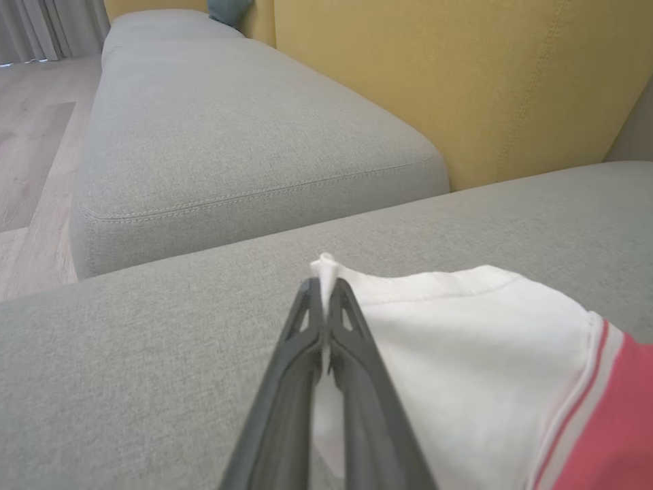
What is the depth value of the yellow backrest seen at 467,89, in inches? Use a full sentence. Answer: Measured from the camera, the yellow backrest seen at 467,89 is 20.8 inches away.
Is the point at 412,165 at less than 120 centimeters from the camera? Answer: Yep.
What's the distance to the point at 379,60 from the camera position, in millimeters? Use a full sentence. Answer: The distance from the camera to the point at 379,60 is 711 millimeters.
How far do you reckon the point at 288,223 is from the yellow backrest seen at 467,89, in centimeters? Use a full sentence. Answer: The real-world distance between the point at 288,223 and the yellow backrest seen at 467,89 is approximately 35.8 centimeters.
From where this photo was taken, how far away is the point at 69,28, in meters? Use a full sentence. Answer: Relative to the camera, the point at 69,28 sits at a depth of 2.538 meters.
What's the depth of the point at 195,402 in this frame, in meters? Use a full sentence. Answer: The point at 195,402 has a depth from the camera of 0.163 meters.
